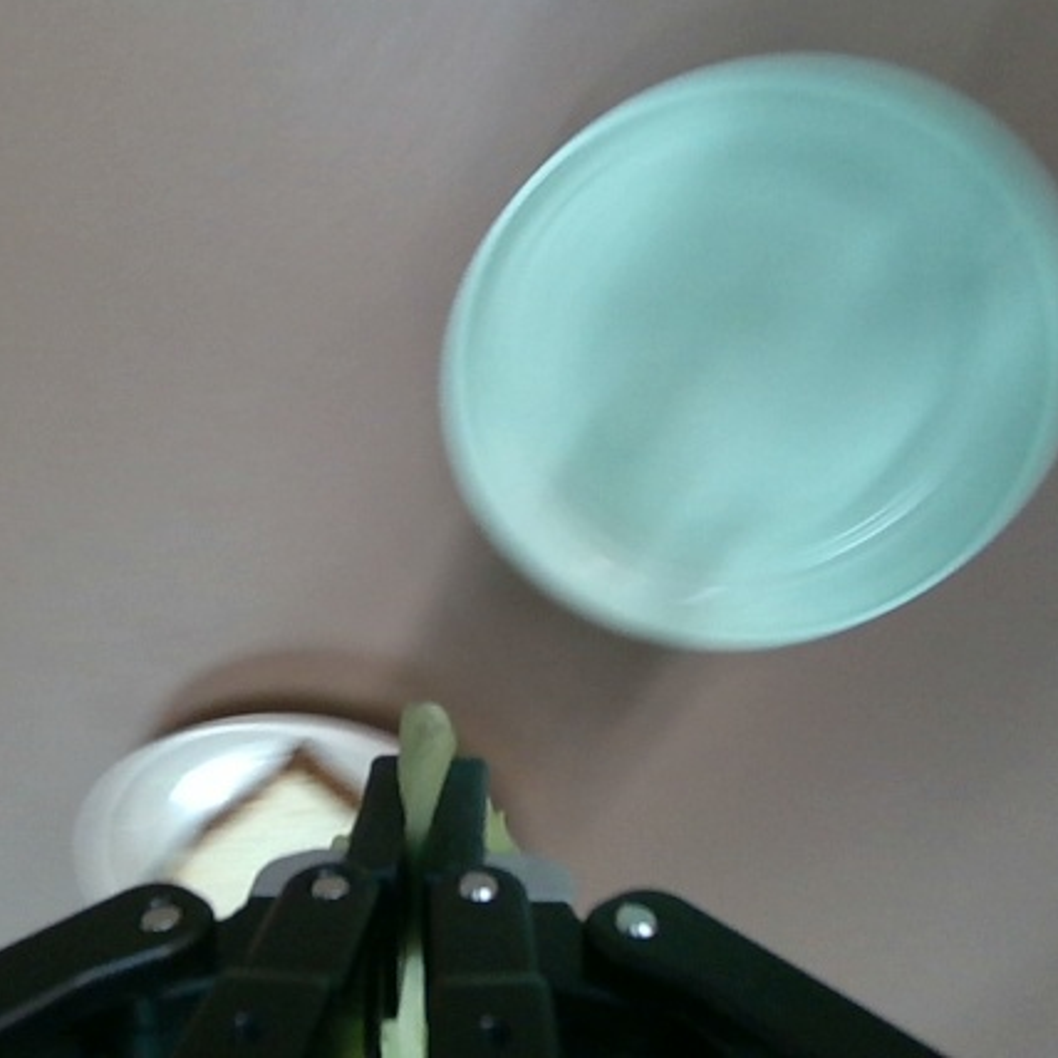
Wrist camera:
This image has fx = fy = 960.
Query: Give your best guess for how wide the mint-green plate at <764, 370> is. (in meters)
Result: roughly 0.211 meters
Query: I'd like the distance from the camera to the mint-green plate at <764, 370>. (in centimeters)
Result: Maybe 32.9 centimeters.
